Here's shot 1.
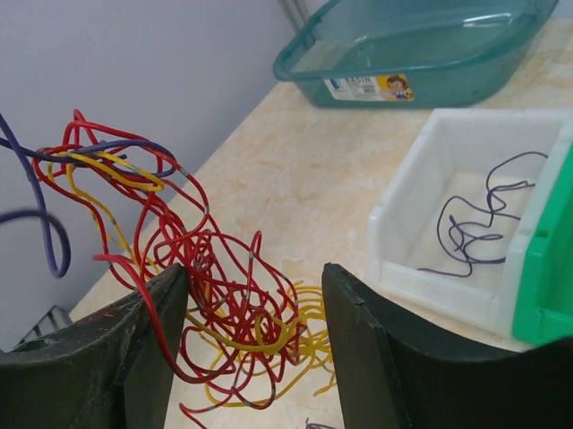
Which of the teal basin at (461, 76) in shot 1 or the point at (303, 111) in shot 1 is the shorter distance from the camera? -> The teal basin at (461, 76) in shot 1.
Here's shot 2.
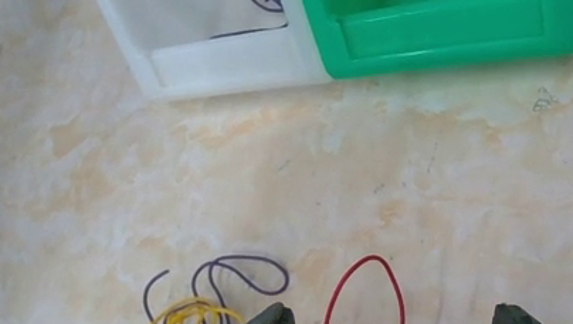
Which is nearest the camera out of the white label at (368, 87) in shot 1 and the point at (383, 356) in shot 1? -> The point at (383, 356) in shot 1.
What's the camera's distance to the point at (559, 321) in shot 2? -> 22.7cm.
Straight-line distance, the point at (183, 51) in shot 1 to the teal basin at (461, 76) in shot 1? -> 46.9cm.
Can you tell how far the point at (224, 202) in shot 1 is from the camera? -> 59.9cm.
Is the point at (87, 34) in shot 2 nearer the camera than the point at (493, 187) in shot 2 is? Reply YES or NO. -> NO.
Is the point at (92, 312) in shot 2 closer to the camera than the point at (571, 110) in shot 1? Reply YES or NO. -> NO.
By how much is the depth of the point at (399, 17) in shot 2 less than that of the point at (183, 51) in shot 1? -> 41.1cm.
